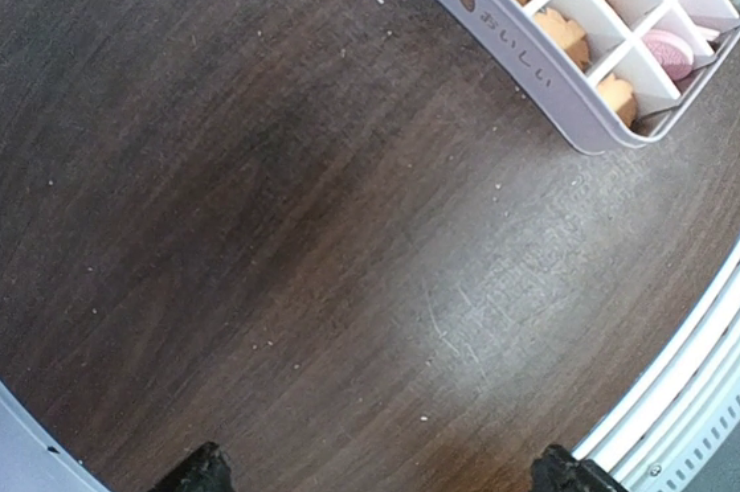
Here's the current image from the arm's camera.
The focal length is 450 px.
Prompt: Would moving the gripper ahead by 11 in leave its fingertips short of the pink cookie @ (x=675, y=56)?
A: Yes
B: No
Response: B

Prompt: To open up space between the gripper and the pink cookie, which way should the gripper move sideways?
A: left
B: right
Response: A

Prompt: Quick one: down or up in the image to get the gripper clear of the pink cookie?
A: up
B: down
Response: B

